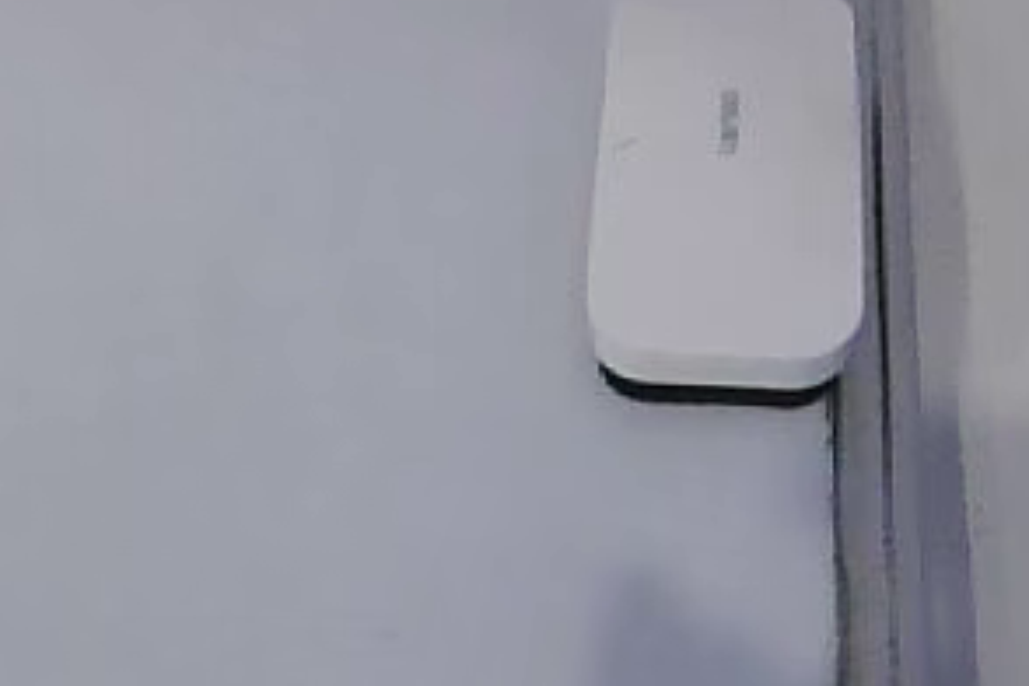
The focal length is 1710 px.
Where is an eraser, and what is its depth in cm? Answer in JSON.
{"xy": [726, 225], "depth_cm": 40.5}
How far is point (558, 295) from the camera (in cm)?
42.7
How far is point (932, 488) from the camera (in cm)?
39.4
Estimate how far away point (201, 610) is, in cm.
37.8
